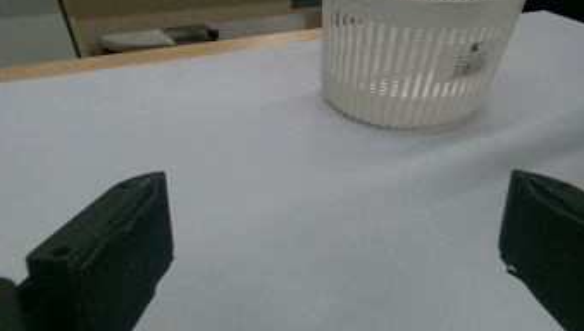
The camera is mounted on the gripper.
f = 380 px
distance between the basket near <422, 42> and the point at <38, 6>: 1304 mm
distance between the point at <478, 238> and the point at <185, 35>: 2057 mm
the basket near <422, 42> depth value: 250 mm
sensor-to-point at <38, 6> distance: 1141 mm
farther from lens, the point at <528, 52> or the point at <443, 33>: the point at <528, 52>
